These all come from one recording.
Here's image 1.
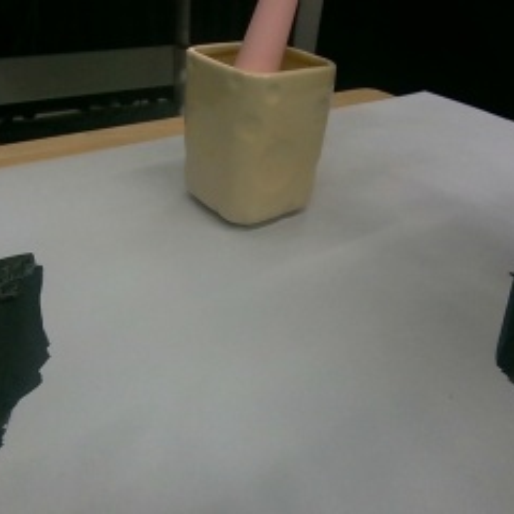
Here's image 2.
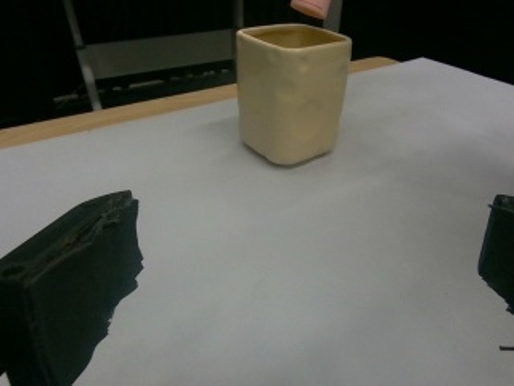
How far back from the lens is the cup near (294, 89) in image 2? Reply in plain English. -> Roughly 28.6 centimetres from the viewpoint.
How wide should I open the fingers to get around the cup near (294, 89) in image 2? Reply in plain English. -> 10.1 centimetres, roughly.
